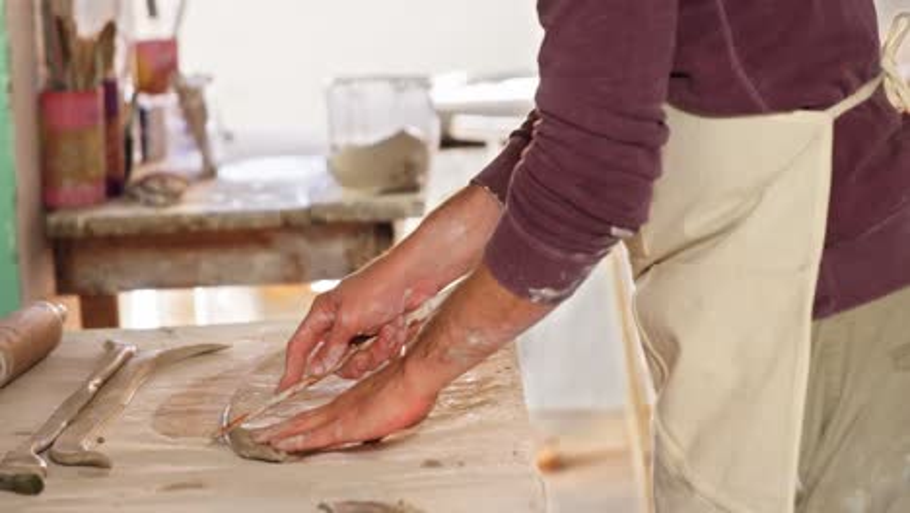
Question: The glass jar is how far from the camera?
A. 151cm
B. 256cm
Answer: B. 256cm

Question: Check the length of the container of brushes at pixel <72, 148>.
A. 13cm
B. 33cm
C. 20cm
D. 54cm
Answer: A. 13cm

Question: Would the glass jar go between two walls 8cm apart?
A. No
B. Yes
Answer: A. No

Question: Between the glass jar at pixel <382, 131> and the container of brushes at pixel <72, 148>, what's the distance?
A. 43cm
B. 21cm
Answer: A. 43cm

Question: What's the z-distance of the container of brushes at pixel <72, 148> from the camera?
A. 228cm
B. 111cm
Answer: A. 228cm

